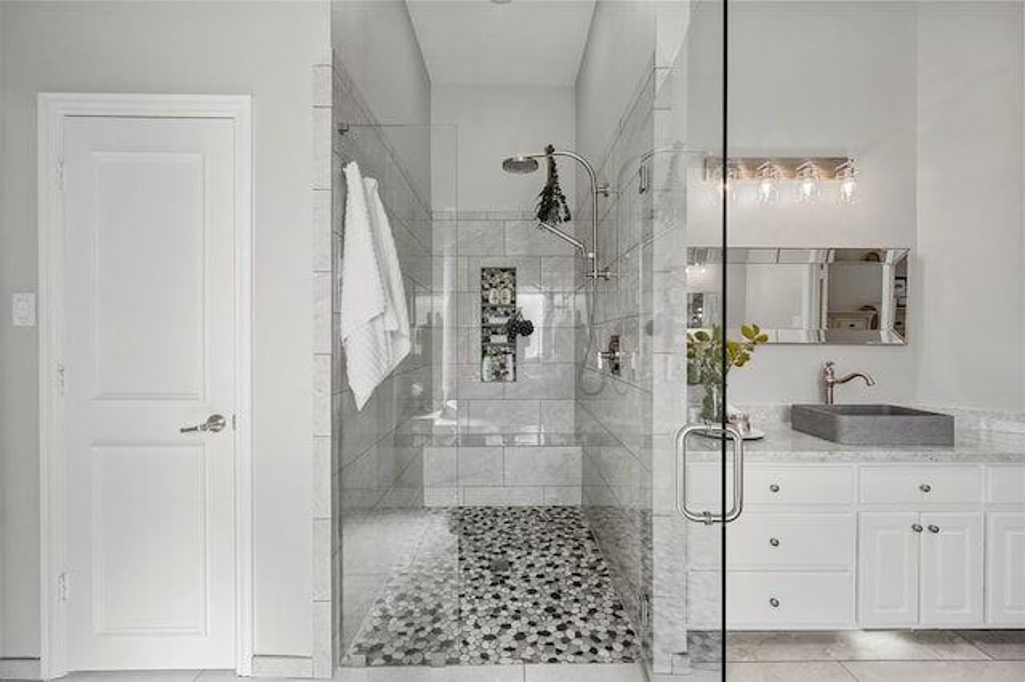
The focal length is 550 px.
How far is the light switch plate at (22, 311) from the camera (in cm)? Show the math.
Endpoints: (24, 292), (24, 327)
True span ≈ 12.6 cm
Span in the image = 327 − 292 = 35 px
Depth = focal length × true span / span in the image = 550 × 12.6 / 35 = 198.0 cm
